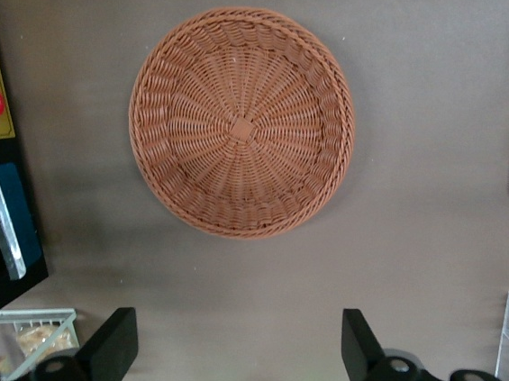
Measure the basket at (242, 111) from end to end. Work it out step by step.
Actual span ≈ 29.0 cm
Edges: (241, 8), (241, 238)
Span in the image = 238 - 8 = 230 px
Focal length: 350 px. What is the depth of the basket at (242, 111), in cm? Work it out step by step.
Depth = focal length * actual span / span in the image = 350 * 29.0 / 230 = 44.1 cm
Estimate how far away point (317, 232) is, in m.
0.539
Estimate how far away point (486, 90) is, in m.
0.457
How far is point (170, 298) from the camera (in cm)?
60.0
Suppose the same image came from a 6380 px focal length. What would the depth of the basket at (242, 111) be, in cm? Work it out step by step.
Depth = focal length * actual span / span in the image = 6380 * 29.0 / 230 = 804.4 cm
